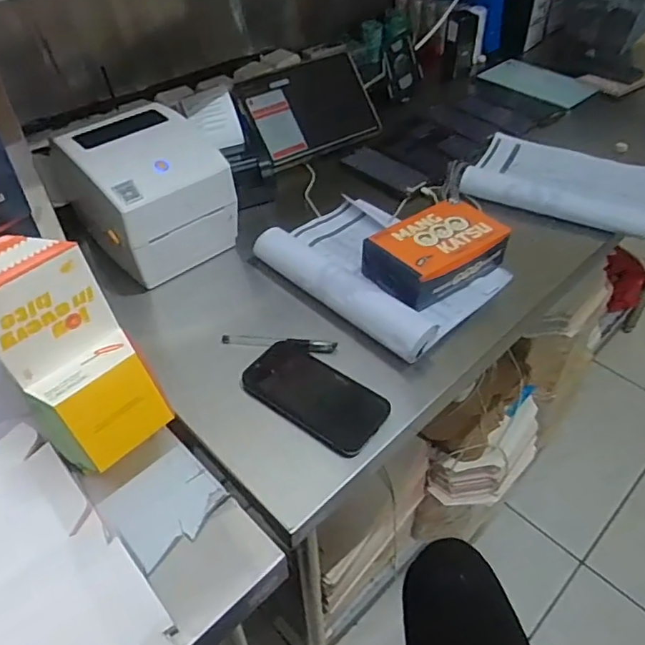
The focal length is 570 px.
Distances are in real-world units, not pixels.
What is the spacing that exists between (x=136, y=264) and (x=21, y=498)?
322mm

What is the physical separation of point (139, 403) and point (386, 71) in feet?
3.124

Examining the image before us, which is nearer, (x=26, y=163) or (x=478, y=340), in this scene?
(x=26, y=163)

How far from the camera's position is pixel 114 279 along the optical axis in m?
0.877

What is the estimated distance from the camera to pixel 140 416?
589 mm

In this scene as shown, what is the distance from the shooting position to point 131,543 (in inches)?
22.75

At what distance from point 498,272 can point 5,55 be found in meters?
0.931

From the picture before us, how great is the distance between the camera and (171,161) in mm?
776

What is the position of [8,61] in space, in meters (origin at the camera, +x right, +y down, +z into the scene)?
(-0.562, -0.469, 1.022)

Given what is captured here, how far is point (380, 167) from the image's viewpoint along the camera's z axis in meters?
1.040

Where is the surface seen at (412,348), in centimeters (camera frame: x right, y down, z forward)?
(10.9, 3.1, 69.3)

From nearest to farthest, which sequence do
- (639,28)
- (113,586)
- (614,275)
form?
(113,586)
(639,28)
(614,275)

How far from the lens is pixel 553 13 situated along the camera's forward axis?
1638 mm

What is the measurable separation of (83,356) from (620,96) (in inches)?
48.42

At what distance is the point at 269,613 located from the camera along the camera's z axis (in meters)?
1.215

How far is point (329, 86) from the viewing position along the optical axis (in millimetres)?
1119

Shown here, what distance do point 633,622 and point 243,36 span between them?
1637mm

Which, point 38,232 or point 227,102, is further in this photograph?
point 227,102

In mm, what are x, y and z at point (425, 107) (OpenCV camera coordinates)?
(254, -531, 1404)

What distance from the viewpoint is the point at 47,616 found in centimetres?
52.7

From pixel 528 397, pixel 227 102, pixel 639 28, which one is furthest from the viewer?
pixel 639 28

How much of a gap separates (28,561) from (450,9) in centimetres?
140.9

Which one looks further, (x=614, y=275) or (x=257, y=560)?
(x=614, y=275)
